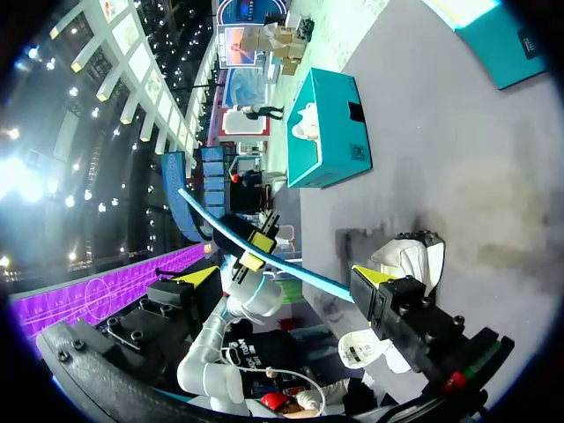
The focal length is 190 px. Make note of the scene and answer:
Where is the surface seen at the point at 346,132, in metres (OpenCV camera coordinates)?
(0.149, -0.172, 0.419)

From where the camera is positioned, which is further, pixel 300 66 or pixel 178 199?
pixel 178 199

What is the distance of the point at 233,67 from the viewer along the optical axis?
587.3 cm

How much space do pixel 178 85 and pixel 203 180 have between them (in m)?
4.45

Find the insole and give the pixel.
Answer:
[291,265]

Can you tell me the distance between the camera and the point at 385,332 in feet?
0.20

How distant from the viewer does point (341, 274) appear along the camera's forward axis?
59.0 cm

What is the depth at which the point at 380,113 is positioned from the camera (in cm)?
37.0

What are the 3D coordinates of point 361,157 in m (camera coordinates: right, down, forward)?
(0.185, -0.111, 0.422)

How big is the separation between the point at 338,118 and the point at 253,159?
24.962 feet

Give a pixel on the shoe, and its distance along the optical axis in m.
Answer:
[410, 259], 0.220 m

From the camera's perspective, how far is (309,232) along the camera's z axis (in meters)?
0.94

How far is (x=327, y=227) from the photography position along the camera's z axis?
2.367ft

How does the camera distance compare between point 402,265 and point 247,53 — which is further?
point 247,53

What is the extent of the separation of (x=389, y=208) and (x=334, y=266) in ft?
1.19

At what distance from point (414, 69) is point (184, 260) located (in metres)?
8.66

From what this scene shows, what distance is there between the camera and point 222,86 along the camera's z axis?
6.82 metres

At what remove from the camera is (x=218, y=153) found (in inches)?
290.69

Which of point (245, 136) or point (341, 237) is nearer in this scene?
point (341, 237)
